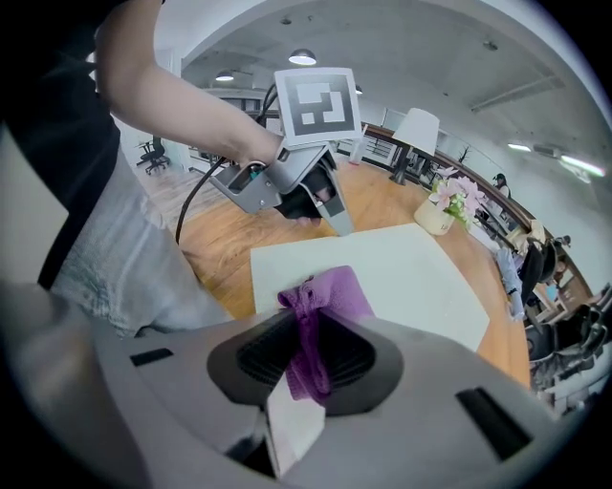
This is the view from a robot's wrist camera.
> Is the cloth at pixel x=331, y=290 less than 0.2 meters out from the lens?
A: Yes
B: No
A: Yes
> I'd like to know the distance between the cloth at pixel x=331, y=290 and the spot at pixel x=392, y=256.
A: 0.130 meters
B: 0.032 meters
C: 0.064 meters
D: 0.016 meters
A: 0.130 meters
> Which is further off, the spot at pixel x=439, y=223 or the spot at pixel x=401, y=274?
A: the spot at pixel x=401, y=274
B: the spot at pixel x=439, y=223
B: the spot at pixel x=439, y=223
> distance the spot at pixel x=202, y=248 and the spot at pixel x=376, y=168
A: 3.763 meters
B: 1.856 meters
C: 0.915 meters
C: 0.915 meters
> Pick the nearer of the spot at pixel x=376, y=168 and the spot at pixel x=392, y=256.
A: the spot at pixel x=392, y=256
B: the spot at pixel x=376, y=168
A: the spot at pixel x=392, y=256
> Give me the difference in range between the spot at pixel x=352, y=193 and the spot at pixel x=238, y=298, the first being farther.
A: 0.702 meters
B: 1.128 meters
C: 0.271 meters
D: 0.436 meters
C: 0.271 meters
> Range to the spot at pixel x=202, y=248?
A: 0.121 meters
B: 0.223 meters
B: 0.223 meters
